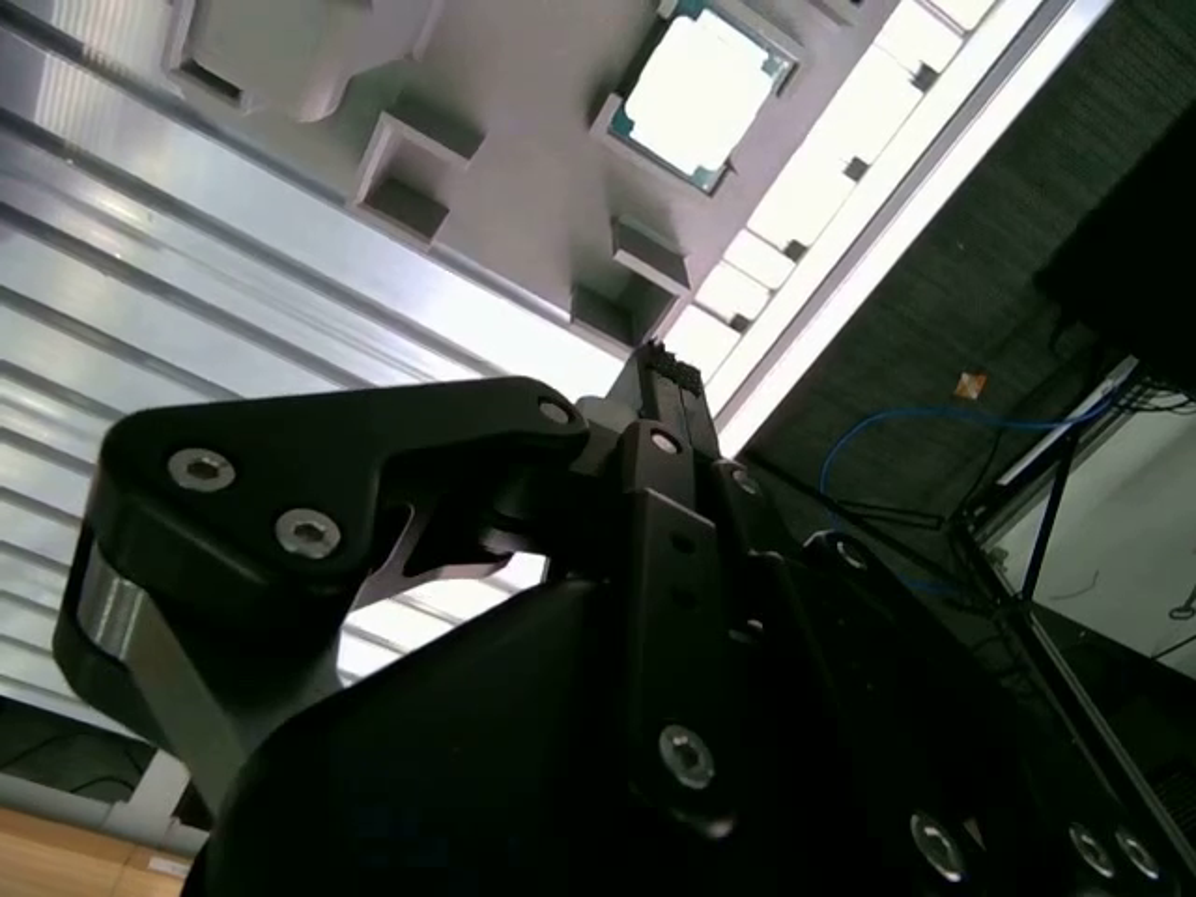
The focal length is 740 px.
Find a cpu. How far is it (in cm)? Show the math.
Location: (699, 88)
Edge pixels: (648, 60), (750, 123)
Size in pixels = sqrt((750 - 648)^2 + (123 - 60)^2) = 120 px
True size ≈ 4.4 cm
Depth = focal length * true size / size in pixels = 740 * 4.4 / 120 = 27.1 cm
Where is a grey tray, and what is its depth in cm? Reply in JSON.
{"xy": [507, 92], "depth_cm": 27.9}
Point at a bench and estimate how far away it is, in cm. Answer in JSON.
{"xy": [187, 262], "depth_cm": 32.3}
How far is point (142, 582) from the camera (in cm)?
7.4
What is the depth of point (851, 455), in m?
1.31
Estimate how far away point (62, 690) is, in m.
0.47
